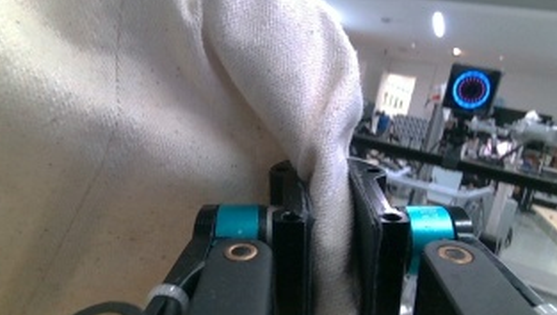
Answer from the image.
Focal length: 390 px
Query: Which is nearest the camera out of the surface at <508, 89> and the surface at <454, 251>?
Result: The surface at <454, 251>.
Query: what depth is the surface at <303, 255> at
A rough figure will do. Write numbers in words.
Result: Eighty millimetres.
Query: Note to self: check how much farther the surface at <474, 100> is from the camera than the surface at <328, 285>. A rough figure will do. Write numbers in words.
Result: Nine hundred forty-four millimetres.
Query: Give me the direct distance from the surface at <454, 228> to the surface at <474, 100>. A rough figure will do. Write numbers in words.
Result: One thousand seventy-nine millimetres.
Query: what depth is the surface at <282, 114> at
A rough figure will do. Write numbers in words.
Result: Ninety-seven millimetres.
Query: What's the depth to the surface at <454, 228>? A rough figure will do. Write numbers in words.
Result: Eighty-two millimetres.
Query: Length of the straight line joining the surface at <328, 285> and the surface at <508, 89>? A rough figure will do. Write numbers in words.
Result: Six thousand four hundred one millimetres.
